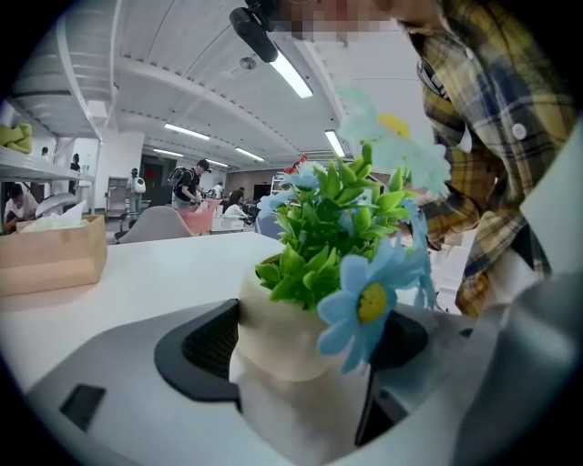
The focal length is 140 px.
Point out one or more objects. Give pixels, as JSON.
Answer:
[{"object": "flower pot", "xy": [277, 333]}]

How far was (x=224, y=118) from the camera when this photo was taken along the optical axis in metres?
2.65

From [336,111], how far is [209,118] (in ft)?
10.16

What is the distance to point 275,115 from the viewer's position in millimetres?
2520

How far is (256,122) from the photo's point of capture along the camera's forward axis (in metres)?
2.72

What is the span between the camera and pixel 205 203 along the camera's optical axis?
2.23m

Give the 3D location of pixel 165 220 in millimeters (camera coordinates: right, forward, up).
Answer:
(-868, 731, 91)

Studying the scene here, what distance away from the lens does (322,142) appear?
3.50 meters

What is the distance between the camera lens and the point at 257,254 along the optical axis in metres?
0.37

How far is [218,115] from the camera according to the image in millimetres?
2470

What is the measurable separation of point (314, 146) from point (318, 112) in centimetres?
166.0

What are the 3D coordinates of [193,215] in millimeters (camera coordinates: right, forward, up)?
(-1588, 1897, 300)

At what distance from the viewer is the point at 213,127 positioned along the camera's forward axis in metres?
3.06
